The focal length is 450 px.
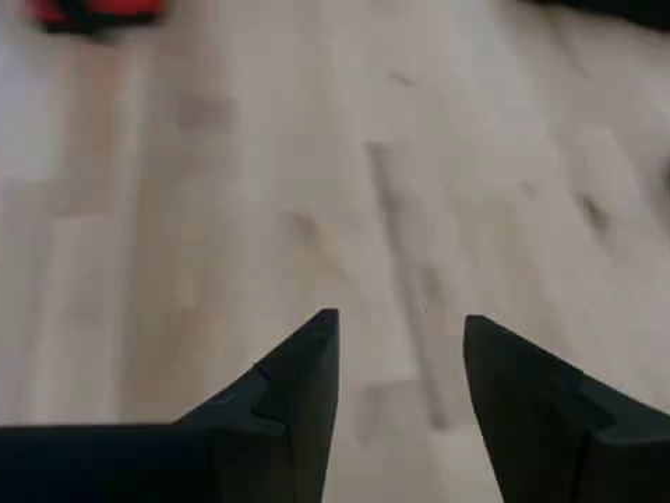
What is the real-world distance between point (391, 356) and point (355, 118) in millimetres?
178

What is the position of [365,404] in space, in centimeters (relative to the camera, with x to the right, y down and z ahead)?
(1.7, 8.4, 24.8)

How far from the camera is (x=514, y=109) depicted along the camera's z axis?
1.070ft

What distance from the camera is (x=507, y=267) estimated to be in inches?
10.80

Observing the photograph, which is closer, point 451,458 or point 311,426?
point 311,426

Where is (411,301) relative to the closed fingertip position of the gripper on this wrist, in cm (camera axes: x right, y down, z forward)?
(2.9, 1.1, 16.3)

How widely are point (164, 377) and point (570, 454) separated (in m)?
0.246

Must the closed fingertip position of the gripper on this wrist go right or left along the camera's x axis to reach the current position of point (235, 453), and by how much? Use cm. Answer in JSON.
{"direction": "left", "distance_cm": 2.6}

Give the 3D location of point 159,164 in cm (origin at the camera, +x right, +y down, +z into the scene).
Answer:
(-12.5, -6.2, 33.1)

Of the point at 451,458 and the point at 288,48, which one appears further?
the point at 288,48

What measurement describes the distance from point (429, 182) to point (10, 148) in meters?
0.310

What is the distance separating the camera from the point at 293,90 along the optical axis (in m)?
0.351

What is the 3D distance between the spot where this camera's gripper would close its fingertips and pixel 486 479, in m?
0.165

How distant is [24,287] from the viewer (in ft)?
0.976

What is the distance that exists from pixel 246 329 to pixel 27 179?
0.670 ft

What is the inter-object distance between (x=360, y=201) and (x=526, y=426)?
0.240 meters

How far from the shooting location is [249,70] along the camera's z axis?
0.365 meters

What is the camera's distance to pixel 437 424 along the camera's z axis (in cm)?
24.0

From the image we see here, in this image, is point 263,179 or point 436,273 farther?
point 263,179

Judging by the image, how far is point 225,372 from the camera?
0.861 feet

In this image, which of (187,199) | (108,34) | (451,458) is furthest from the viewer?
(108,34)

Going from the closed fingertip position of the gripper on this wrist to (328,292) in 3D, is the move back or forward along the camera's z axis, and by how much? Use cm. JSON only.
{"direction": "forward", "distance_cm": 16.9}

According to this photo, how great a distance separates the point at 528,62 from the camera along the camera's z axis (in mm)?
345

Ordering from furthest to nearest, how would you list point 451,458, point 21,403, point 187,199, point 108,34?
1. point 108,34
2. point 187,199
3. point 21,403
4. point 451,458

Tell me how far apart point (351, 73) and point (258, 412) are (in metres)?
0.336

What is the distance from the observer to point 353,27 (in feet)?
1.236

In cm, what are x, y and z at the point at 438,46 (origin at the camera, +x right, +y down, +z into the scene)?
(8.4, -16.5, 36.0)
